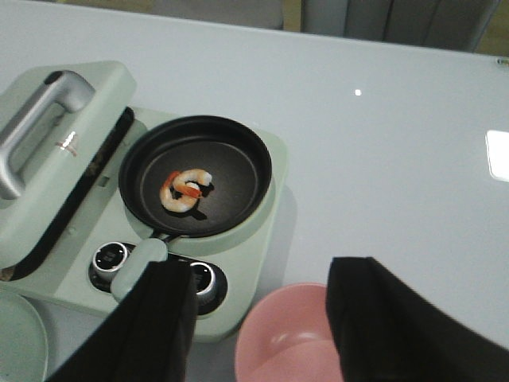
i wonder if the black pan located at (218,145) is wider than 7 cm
yes
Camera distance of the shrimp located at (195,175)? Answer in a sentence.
The distance from the camera to the shrimp located at (195,175) comes out to 43.1 cm.
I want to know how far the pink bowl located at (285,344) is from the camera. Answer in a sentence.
The distance between the lens and the pink bowl located at (285,344) is 35.6 cm.
